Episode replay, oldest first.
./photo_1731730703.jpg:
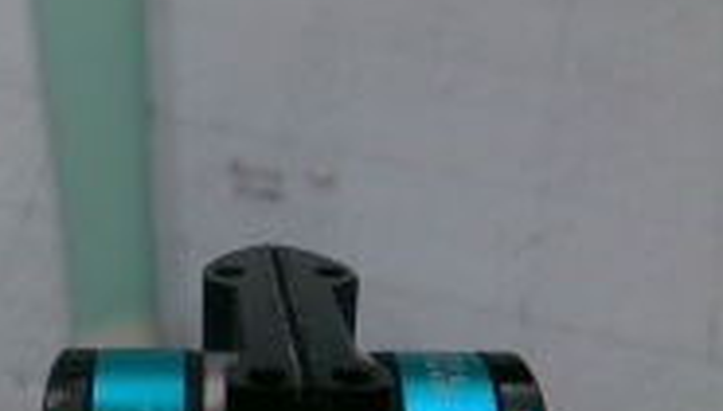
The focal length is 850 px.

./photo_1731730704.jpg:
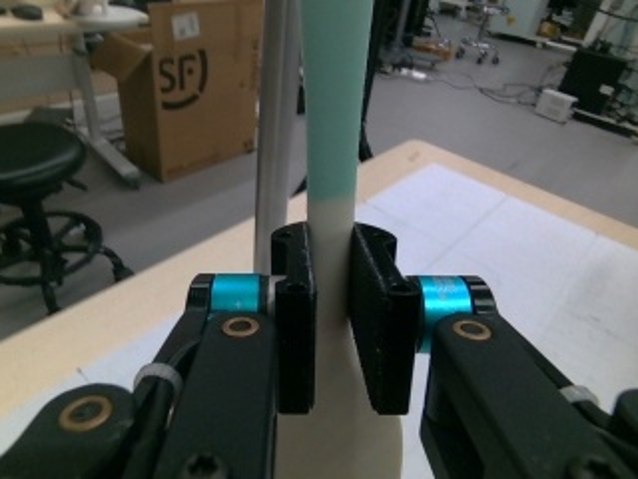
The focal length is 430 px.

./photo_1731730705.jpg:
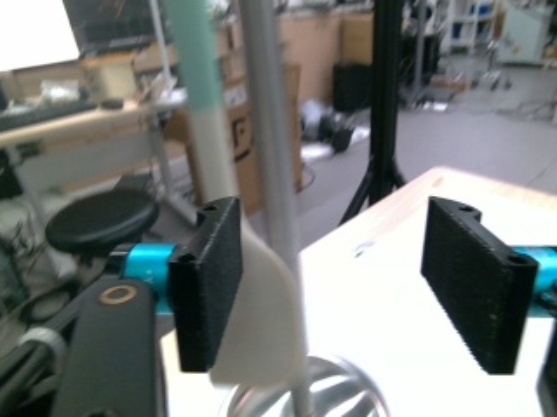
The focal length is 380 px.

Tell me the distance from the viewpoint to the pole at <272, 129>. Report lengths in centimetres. 17.8 centimetres
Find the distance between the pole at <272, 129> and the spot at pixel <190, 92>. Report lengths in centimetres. 6.8 centimetres
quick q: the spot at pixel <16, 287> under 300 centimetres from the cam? yes
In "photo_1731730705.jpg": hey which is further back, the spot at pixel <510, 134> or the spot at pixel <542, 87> the spot at pixel <542, 87>
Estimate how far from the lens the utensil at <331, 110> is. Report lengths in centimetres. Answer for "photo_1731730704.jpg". 8.5 centimetres
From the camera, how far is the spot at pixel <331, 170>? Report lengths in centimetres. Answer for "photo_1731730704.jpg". 8.7 centimetres
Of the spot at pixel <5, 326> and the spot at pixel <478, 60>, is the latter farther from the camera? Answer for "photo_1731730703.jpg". yes
